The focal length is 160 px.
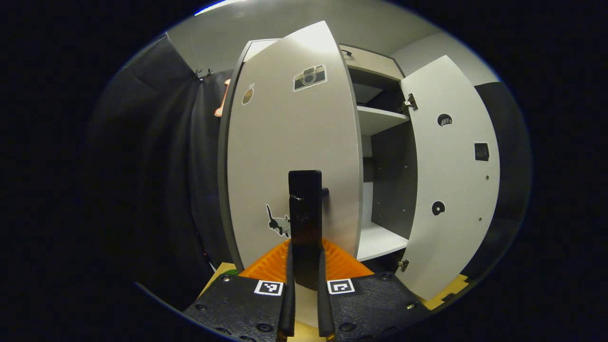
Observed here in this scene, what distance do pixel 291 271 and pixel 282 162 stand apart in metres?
0.144

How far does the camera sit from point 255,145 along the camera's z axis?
8.75 inches

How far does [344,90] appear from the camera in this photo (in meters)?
0.154

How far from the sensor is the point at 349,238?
14.5cm

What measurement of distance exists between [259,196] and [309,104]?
16.1 cm

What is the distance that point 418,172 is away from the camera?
0.343 metres

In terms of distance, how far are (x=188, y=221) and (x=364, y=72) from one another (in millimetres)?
1058

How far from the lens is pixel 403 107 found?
359mm

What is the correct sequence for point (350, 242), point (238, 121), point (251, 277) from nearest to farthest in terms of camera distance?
point (251, 277) → point (350, 242) → point (238, 121)

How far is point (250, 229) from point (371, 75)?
22.28 inches

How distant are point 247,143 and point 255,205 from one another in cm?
11.5

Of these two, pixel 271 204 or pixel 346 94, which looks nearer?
pixel 346 94

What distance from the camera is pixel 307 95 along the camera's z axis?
174 mm

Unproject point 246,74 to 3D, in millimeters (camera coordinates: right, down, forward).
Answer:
(-131, -254, 260)

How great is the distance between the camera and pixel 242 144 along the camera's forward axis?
0.240m

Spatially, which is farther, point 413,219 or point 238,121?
point 413,219

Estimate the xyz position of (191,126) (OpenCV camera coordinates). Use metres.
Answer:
(-0.629, -0.298, 0.640)

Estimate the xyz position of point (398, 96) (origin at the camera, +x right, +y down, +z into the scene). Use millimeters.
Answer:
(316, -290, 374)

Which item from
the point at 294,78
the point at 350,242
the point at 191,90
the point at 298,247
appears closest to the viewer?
the point at 298,247

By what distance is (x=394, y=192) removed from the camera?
0.474 m

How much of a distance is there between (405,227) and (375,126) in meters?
0.411

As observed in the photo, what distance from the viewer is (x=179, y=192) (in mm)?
568

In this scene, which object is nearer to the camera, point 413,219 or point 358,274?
point 358,274
